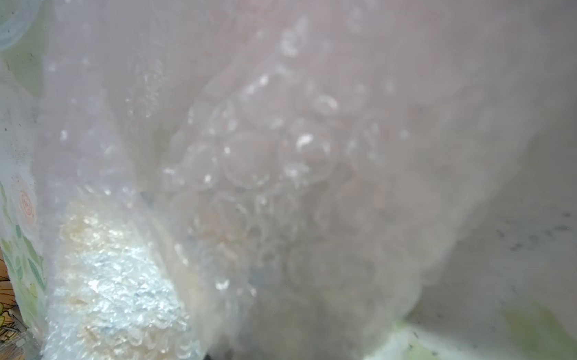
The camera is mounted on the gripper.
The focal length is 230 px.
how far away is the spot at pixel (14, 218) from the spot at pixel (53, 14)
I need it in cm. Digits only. 29.3
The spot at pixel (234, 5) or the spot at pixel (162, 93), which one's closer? spot at pixel (234, 5)
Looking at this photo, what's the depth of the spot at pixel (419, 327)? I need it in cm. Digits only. 9.3
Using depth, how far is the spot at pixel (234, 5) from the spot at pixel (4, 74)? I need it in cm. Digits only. 27.1
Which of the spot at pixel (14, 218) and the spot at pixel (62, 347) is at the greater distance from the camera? spot at pixel (14, 218)
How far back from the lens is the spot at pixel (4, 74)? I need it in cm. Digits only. 20.7
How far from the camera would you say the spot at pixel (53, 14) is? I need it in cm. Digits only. 14.8
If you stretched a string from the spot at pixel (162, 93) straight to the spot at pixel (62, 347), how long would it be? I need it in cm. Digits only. 16.6
